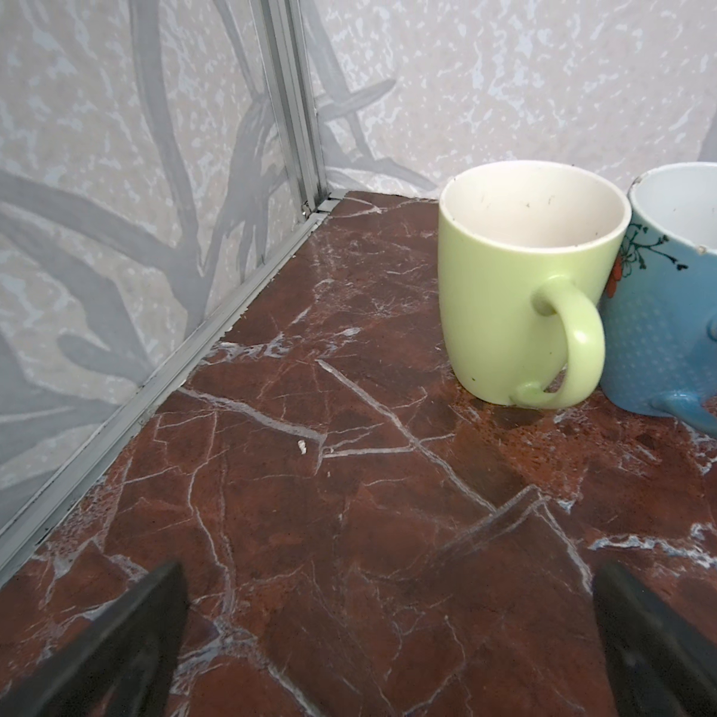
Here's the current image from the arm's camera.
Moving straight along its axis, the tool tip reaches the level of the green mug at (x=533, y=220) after 17 cm.
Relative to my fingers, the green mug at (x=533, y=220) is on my right.
